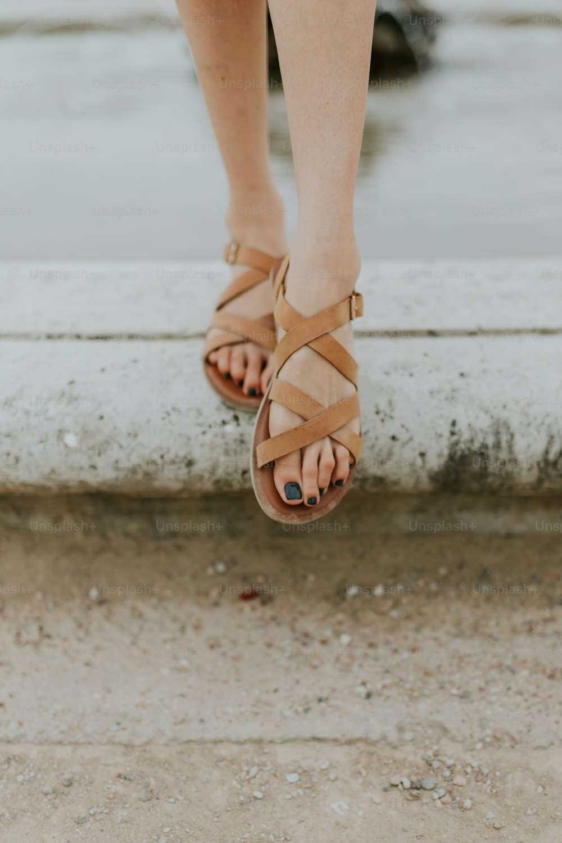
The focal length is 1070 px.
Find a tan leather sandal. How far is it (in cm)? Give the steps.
Position in the image: (304, 402)
Edges: (286, 258), (291, 521)
Apparent size = sqrt((291 - 286)^2 + (521 - 258)^2) = 263 px
Physical size: about 22.0 cm
Depth = focal length * physical size / apparent size = 1070 * 22.0 / 263 = 89.5 cm
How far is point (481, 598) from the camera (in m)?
1.036
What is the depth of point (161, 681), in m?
0.959
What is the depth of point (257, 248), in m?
1.042
